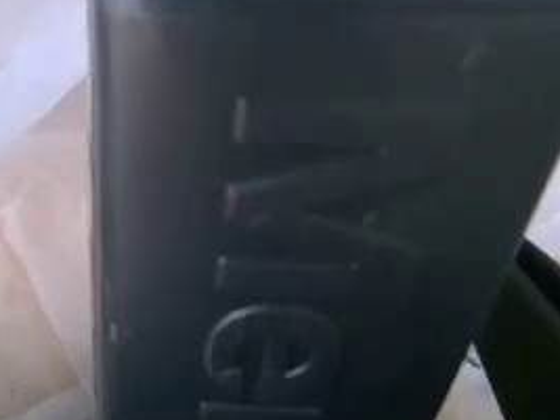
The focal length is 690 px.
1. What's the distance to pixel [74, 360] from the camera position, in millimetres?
about 124 millimetres
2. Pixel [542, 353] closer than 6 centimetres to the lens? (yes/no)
no
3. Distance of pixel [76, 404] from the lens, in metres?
about 0.119 metres
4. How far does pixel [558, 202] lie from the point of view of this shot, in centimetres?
about 19.2 centimetres
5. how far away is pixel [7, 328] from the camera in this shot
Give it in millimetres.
about 123 millimetres
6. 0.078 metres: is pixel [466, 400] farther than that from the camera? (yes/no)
yes
